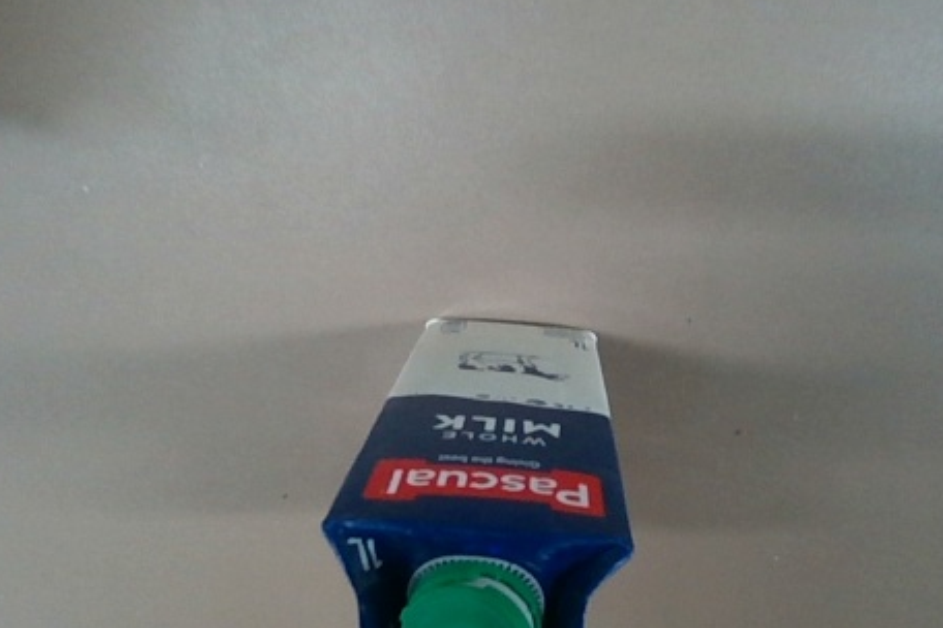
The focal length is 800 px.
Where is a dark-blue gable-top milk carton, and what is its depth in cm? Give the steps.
Position in the image: (474, 527)
Endpoints: (340, 556), (610, 572)
Size in pixels = sqrt((610 - 340)^2 + (572 - 556)^2) = 270 px
True size: about 6.1 cm
Distance = focal length * true size / size in pixels = 800 * 6.1 / 270 = 18.1 cm
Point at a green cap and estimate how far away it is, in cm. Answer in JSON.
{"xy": [470, 622], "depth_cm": 16.9}
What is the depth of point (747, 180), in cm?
32.8
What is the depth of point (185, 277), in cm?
35.2
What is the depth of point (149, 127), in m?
0.33
